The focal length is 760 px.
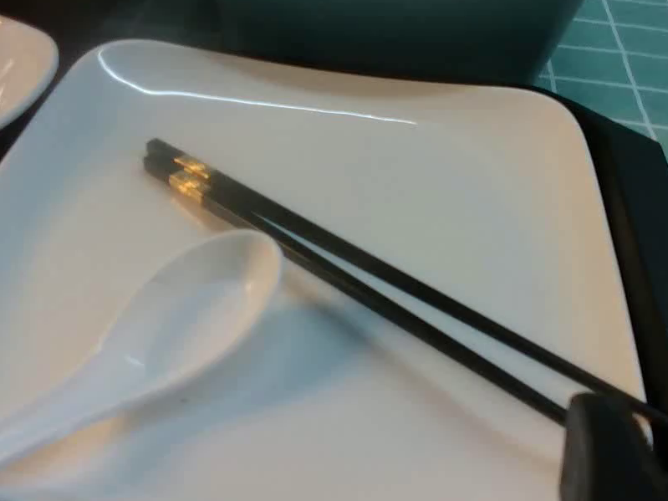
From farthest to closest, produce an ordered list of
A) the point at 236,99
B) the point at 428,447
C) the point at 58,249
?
the point at 236,99 → the point at 58,249 → the point at 428,447

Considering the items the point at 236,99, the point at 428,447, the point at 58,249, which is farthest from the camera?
the point at 236,99

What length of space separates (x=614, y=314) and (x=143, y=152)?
0.21 meters

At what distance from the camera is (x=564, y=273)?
292 mm

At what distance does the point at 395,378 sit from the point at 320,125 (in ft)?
0.47

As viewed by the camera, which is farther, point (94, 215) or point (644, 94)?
point (644, 94)

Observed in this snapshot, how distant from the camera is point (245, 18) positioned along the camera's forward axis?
392 mm

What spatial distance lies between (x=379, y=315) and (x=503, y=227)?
0.234 feet

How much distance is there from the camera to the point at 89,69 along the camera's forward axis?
0.35 metres

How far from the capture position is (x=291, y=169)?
336 mm

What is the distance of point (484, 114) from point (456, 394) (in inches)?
6.04

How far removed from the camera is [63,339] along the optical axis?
10.47 inches

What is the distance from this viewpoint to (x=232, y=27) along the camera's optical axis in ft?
1.31

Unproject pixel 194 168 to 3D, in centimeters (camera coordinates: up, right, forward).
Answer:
(3.4, -5.7, 32.0)

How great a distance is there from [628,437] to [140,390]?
0.582 ft

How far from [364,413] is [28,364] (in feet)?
0.36

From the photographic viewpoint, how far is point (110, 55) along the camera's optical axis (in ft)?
1.17

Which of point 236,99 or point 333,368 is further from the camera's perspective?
point 236,99

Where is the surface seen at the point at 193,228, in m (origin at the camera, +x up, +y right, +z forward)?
(0.009, -0.056, 0.308)

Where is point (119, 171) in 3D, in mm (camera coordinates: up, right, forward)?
(34, -90, 330)

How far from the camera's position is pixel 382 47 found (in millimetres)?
392

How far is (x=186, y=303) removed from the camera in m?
0.27

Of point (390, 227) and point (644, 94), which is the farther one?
point (644, 94)
